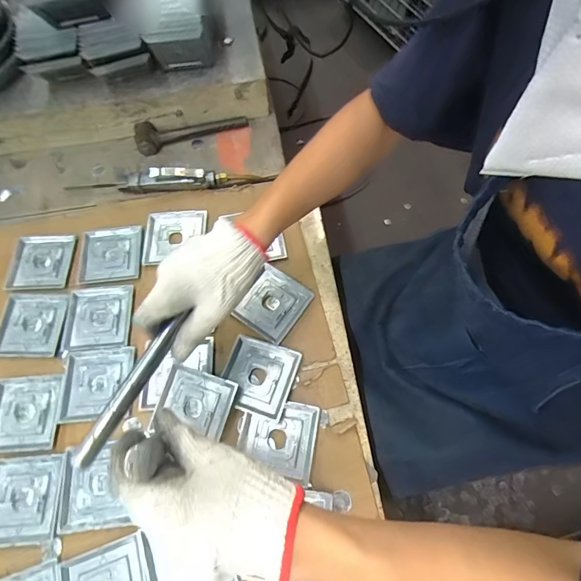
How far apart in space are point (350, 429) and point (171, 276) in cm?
27.5

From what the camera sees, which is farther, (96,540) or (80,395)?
(80,395)

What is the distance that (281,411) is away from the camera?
441 millimetres

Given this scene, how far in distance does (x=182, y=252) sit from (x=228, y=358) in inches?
6.94

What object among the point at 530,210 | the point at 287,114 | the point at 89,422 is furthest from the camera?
the point at 287,114

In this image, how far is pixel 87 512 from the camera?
1.363 ft

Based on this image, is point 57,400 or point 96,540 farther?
point 57,400

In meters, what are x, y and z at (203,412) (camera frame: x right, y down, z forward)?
(-0.105, 0.147, 0.436)

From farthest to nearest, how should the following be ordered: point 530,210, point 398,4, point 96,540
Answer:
point 398,4, point 96,540, point 530,210

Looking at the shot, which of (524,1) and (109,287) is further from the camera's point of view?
(109,287)

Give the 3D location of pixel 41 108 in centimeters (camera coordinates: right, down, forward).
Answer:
(-41.9, -30.6, 60.8)

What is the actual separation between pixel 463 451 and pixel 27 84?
84.0cm

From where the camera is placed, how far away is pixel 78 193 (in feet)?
1.984

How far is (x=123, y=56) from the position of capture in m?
0.527

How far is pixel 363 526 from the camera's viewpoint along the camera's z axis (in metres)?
0.268

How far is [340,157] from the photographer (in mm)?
403

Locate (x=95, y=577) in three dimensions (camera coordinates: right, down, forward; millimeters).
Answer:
(-211, 311, 392)

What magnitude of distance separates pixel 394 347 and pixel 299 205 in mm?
243

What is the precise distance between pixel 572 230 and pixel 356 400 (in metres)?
0.293

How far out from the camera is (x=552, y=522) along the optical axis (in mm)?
937

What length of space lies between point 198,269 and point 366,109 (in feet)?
0.842

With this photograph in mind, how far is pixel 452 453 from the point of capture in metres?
0.423

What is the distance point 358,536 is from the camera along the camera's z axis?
0.260 m
